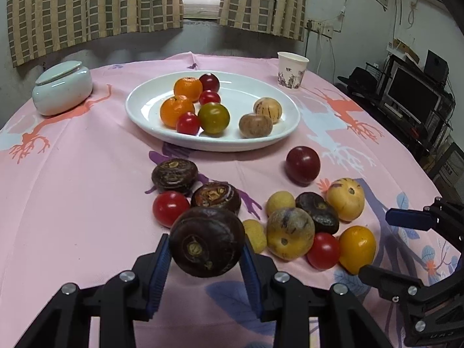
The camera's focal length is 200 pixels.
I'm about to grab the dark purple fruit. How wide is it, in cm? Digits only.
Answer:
4.1
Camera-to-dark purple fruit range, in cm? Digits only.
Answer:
9.9
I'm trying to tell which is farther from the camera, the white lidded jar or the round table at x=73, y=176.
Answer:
white lidded jar
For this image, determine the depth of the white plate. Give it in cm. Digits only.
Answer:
20.7
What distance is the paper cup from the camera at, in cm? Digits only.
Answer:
33.9
